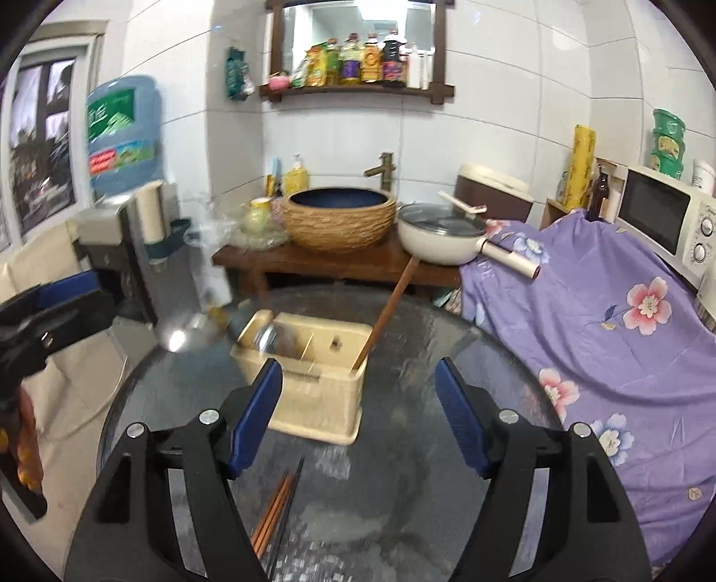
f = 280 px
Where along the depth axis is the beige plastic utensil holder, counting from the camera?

The camera is 11.4 inches from the beige plastic utensil holder.

